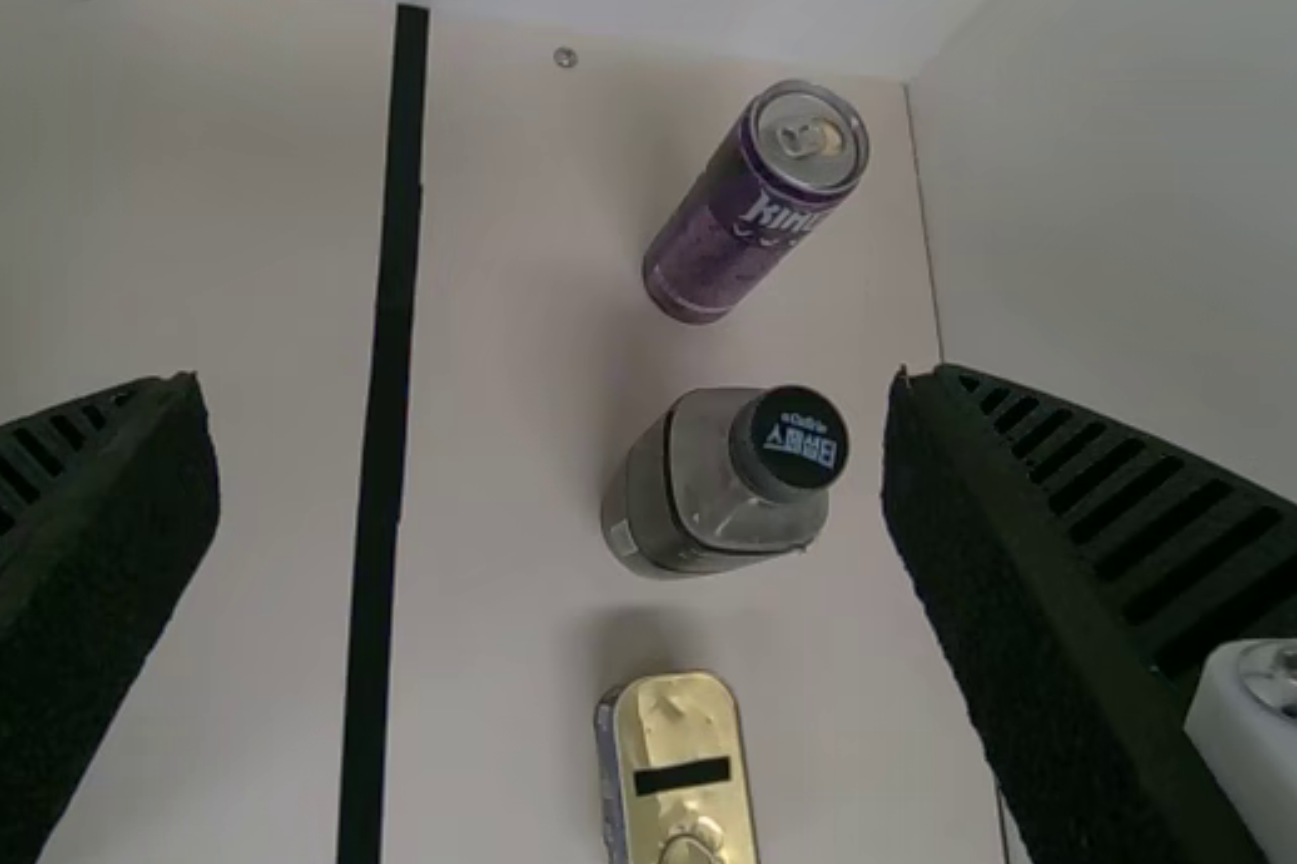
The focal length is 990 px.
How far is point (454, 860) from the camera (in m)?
0.417
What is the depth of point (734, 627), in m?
0.484
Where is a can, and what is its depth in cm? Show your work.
Pixel: (757, 206)
Edges: (709, 161), (794, 246)
Span in pixels = √((794 - 709)² + (246 - 161)²) = 120 px
True span ≈ 5.4 cm
Distance from the camera = focal length · true span / span in pixels = 990 · 5.4 / 120 = 44.5 cm
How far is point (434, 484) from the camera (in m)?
0.470
